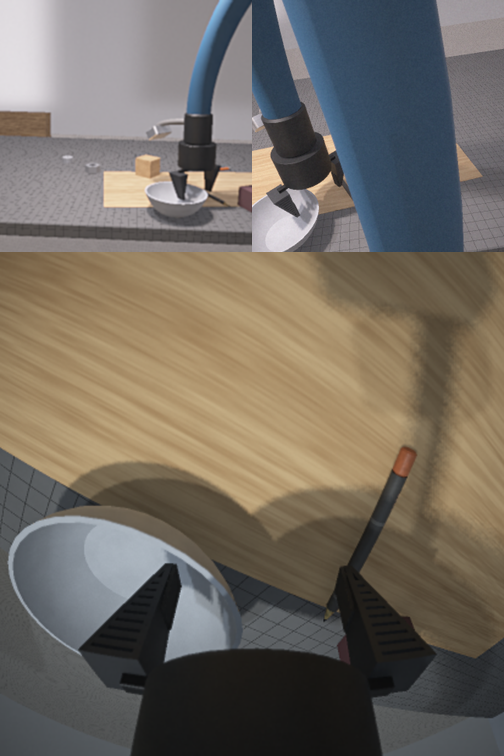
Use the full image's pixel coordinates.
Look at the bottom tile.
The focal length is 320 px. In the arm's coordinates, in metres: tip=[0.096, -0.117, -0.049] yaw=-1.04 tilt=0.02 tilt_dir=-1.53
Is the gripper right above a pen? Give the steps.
Pen: at (379, 516)
Spot straight below the gripper: (257, 552)
Offset right in the image ≈ 0.061 m
Offset up in the image ≈ 0.030 m
Image right, in the arm's axes = (cos(yaw), sin(yaw)) = (cos(-1.04), sin(-1.04)) = (0.506, -0.862)
Image up, in the arm's axes = (-sin(yaw), cos(yaw)) = (0.862, 0.506)
Move = offset right * image right + offset up * image up = 0.061 * (0.506, -0.862) + 0.030 * (0.862, 0.506) = (0.057, -0.037) m
New position = tip + move = (0.096, -0.117) + (0.057, -0.037) = (0.153, -0.154) m
Distance to move = sqrt(0.057^2 + (-0.037)^2) = 0.068 m
Lined up (within 0.02 m)? 0.068 >= 0.02, so no
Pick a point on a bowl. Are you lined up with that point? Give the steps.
Bowl: at (110, 570)
Spot straight below the gripper: (257, 552)
Offset right in the image ≈ -0.093 m
Offset up in the image ≈ -0.015 m
Image right, in the arm's axes = (cos(yaw), sin(yaw)) = (cos(-1.04), sin(-1.04)) = (0.506, -0.862)
Image up, in the arm's axes = (-sin(yaw), cos(yaw)) = (0.862, 0.506)
Move = offset right * image right + offset up * image up = -0.093 * (0.506, -0.862) + (-0.015) * (0.862, 0.506) = (-0.060, 0.073) m
New position = tip + move = (0.096, -0.117) + (-0.060, 0.073) = (0.036, -0.044) m
Distance to move = sqrt((-0.060)^2 + 0.073^2) = 0.094 m
Lined up (within 0.02 m)? 0.094 >= 0.02, so no
